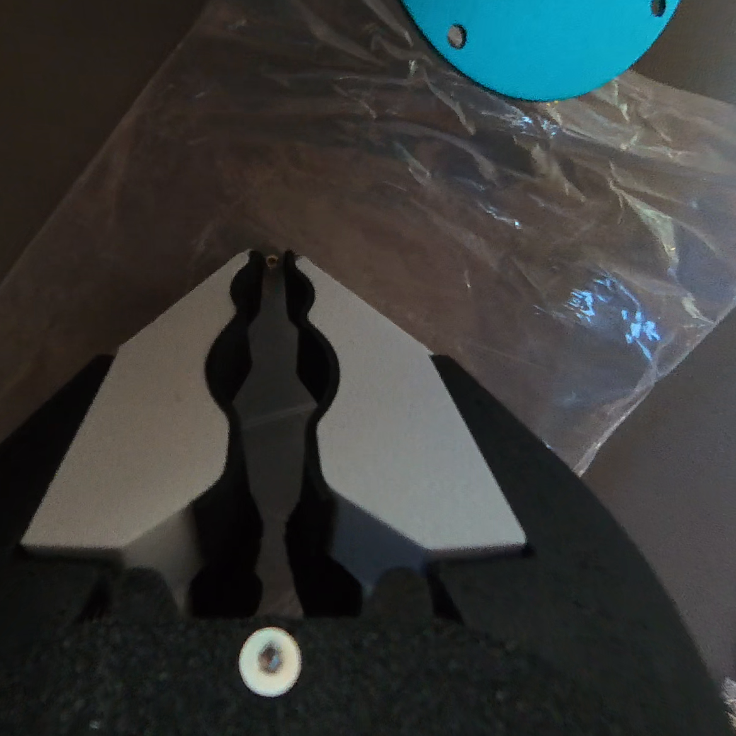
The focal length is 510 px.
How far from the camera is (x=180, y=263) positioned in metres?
0.142

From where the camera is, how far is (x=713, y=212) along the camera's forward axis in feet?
0.568

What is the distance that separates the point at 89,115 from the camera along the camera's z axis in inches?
5.09

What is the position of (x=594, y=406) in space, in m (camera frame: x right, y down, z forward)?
(0.069, 0.010, 0.179)

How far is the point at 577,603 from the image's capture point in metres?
0.066

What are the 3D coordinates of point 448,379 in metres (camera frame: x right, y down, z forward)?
(0.013, 0.001, 0.094)

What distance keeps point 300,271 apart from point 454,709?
0.090 meters

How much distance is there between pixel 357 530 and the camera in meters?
0.072

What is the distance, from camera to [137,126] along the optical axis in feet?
0.436

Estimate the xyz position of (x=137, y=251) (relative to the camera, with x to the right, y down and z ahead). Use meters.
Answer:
(-0.069, -0.035, 0.139)

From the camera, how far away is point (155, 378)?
3.36 inches

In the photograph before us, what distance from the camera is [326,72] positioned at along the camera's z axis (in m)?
0.144

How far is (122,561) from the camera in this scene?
0.062 metres
